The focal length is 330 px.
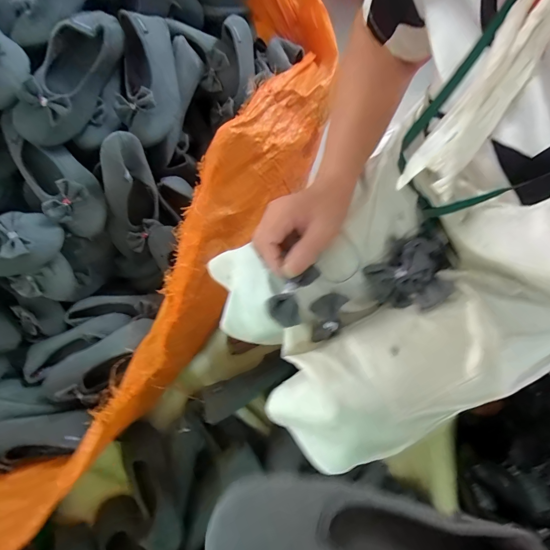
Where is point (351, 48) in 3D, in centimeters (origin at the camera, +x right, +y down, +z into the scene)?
(8.4, -25.0, 36.4)

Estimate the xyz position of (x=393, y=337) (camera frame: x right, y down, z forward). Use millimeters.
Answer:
(130, 69, 363)

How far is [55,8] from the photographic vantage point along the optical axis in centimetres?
58.4

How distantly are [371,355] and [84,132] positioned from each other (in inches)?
23.67

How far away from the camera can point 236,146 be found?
0.538m

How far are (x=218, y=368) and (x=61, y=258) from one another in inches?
15.92

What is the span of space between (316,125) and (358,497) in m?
0.609

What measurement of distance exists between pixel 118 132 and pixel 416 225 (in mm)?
486

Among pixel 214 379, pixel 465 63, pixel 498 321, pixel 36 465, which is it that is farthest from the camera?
pixel 214 379

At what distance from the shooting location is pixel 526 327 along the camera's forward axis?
1.163 feet

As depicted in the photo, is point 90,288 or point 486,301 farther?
point 90,288

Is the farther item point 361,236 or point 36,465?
point 36,465

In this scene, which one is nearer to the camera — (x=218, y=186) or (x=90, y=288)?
(x=218, y=186)

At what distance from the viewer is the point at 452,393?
0.339 m

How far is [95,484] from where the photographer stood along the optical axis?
2.371 feet

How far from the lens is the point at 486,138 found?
23.5cm

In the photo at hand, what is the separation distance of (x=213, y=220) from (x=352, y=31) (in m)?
0.339

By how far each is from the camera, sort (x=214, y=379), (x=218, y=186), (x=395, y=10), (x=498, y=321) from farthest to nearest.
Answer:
(x=214, y=379) > (x=218, y=186) > (x=498, y=321) > (x=395, y=10)

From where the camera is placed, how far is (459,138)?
0.233 meters

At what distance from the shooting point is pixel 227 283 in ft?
1.555

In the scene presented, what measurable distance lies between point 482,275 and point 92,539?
856 millimetres

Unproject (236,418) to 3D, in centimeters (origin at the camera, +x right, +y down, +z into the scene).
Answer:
(-8.4, 31.6, 73.6)

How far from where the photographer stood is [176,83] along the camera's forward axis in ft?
2.037
